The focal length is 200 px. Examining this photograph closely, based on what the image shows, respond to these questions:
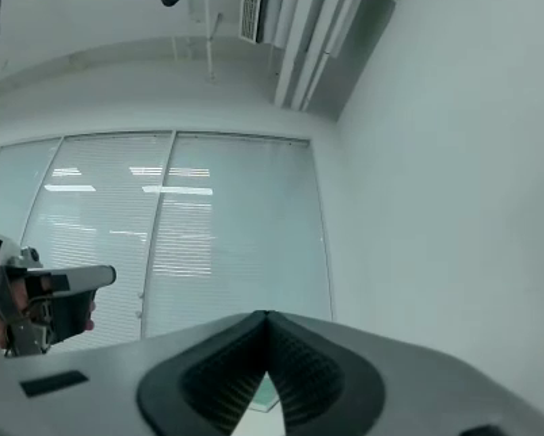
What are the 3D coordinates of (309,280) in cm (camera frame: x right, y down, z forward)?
(22.9, 38.7, 121.4)

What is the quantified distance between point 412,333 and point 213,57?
116.57 inches

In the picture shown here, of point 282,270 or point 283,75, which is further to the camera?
point 283,75

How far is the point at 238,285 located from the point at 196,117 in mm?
1380

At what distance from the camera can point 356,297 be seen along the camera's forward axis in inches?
46.69

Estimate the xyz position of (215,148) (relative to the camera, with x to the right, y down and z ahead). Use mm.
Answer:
(-435, -542, 1499)

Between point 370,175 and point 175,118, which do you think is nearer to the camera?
point 370,175

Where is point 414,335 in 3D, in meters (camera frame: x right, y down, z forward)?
(0.718, 0.589, 0.828)

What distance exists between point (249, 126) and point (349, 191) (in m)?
0.96

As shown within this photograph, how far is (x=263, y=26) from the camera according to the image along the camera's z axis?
3.864ft

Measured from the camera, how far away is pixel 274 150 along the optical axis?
1.57 meters

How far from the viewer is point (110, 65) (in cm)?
172.8

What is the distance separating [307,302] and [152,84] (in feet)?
7.84

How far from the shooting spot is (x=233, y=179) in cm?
141.4

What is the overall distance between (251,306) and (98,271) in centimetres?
101.5

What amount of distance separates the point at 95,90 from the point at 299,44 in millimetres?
2144

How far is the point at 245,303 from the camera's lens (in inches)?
43.73

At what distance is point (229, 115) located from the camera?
1606 mm

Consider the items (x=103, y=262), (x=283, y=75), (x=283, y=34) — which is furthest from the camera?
(x=283, y=75)

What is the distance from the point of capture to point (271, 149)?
5.143 feet

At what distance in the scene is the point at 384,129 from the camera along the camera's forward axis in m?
1.11

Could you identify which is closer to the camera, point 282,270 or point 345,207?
point 282,270

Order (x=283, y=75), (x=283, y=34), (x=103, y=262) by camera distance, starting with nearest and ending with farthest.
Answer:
1. (x=103, y=262)
2. (x=283, y=34)
3. (x=283, y=75)
